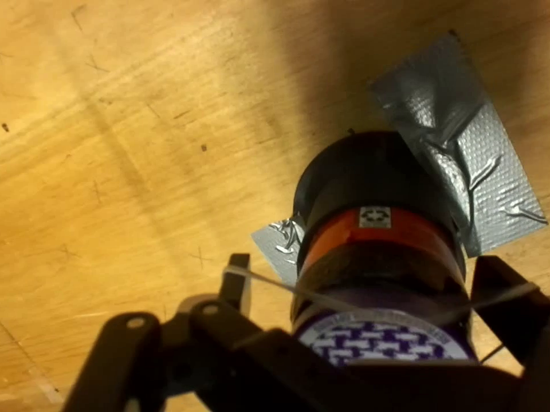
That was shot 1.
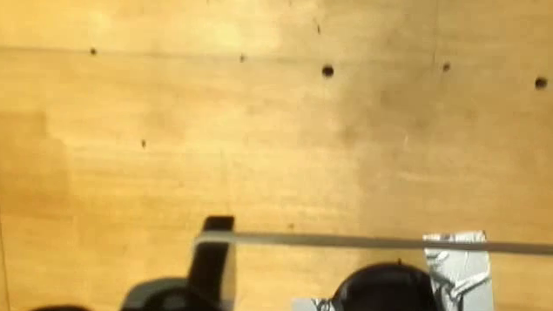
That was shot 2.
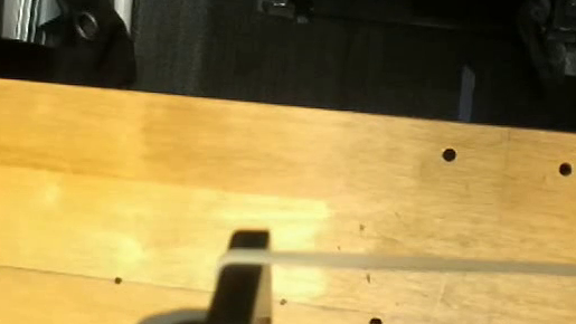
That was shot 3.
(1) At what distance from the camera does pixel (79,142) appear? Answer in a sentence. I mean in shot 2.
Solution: That's 22.0 inches.
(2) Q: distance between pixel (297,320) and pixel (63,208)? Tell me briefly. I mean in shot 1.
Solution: Best guess: 9.0 inches.
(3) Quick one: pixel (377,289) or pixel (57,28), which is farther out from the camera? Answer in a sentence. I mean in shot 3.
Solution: It's pixel (57,28).
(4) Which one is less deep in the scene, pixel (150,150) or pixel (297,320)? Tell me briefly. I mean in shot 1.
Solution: Pixel (297,320).
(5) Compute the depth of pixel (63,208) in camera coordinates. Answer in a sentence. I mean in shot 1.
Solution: I'd say 12.5 inches.
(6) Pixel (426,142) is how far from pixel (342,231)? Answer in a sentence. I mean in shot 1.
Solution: The distance is about 3.5 inches.
